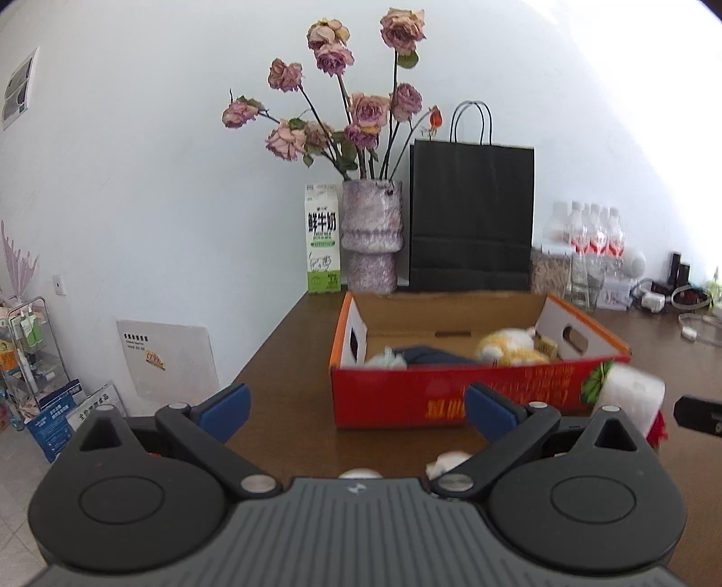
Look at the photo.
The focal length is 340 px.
The surface at (632, 317) and the surface at (94, 398): how much farther off is the second one?

441 millimeters

I want to know how far the surface at (352, 379) is from the camera.

293 millimeters

Which is nearer to us in this shot, the surface at (111, 398) or the surface at (231, 174)?

The surface at (231, 174)

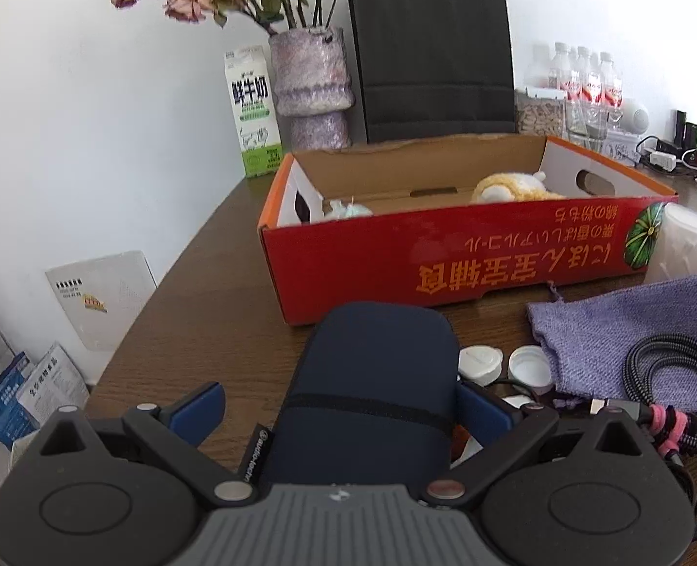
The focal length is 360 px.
The surface at (406, 395) and the surface at (188, 107): how much farther off is the second one?

508 millimeters

I want to know how far the surface at (538, 239) is from the camera.

211 millimeters

Which is nearer to us in this shot, the surface at (504, 502) or the surface at (233, 101)?

The surface at (504, 502)

